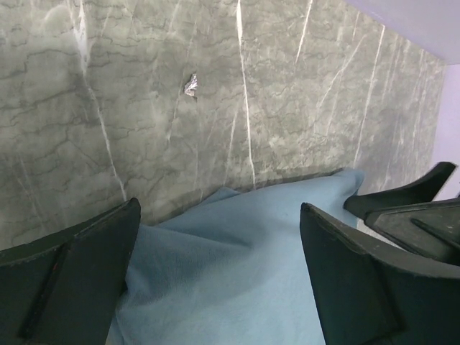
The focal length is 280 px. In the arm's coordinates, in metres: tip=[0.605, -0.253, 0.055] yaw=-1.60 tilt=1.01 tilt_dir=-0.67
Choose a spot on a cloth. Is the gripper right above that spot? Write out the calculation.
Cloth: at (218, 276)
Spot straight below the gripper: (182, 197)
Offset right in the image ≈ 0.005 m
Offset up in the image ≈ -0.042 m
Image right, in the arm's axes = (cos(yaw), sin(yaw)) = (cos(-1.60), sin(-1.60)) = (-0.029, -1.000)
Image up, in the arm's axes = (-sin(yaw), cos(yaw)) = (1.000, -0.029)
Move = offset right × image right + offset up × image up = 0.005 × (-0.029, -1.000) + (-0.042) × (1.000, -0.029) = (-0.042, -0.004) m
Goal = tip + move = (0.605, -0.253) + (-0.042, -0.004) = (0.563, -0.257) m
Distance to move = √((-0.042)² + (-0.004)²) = 0.042 m
Lined up (within 0.02 m)? 0.042 ≥ 0.02, so no
